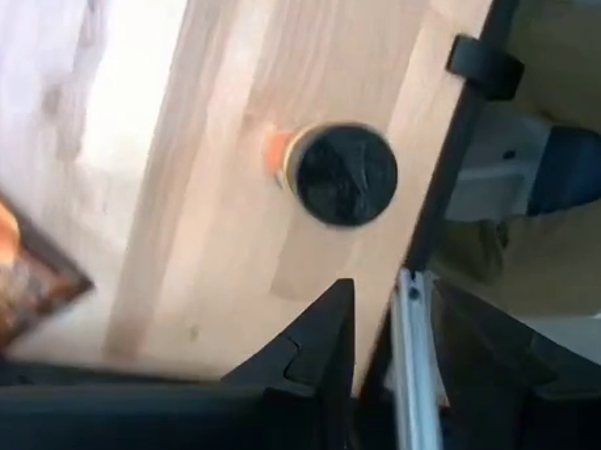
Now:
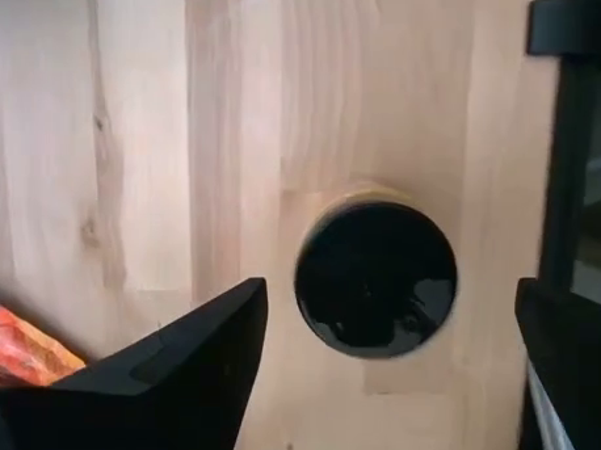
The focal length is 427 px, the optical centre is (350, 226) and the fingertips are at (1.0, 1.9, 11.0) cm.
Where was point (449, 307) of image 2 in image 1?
[387, 202]
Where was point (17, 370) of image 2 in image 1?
out of view
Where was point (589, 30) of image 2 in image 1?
[488, 68]
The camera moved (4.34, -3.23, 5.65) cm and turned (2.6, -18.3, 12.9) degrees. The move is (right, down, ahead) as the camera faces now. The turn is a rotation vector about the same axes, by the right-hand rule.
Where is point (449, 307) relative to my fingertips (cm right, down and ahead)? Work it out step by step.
Match in image 1: (387, 202)
Lens distortion: small
With the camera's turn undone = (387, 202) rotated by (-2.6, 18.3, -12.9) degrees = (527, 196)
Disparity in y = 196 - 307 = -111 px
Pixels from centre = 196 - 226 = -30 px
Depth = (focal length × move down - pixels from centre × move ahead) / disparity = (427 × (-3.23) - (-30) × 5.65) / (-111) = (-1379.21 - (-169.5)) / (-111) = -1209.71 / (-111) = 10.9 cm
Right of the camera = (x - centre x) × depth / focal length = (449 - 350) × 10.9 / 427 = 2.5 cm
Down from the camera = (y - centre y) × depth / focal length = (307 - 226) × 10.9 / 427 = 2.1 cm
From the fingertips = (right, down, depth) - fingertips = (2.5, 2.1, 10.9) - (1.0, 1.9, 11.0) = (1.5, 0.2, -0.1) cm
Would closing now pinch that exact spot? yes
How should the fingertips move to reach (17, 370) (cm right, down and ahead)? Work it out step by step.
Match in image 1: out of view, so can't triangulate
Depth by eye ≈ 22.2 cm
Right of the camera ≈ -17.5 cm
Down from the camera ≈ 7.6 cm
From the fingertips = (right, down, depth) - fingertips = (-17.5, 7.6, 22.2) - (1.0, 1.9, 11.0) = (-18.5, 5.7, 11.2) cm
Would closing now pinch that exact spot? no
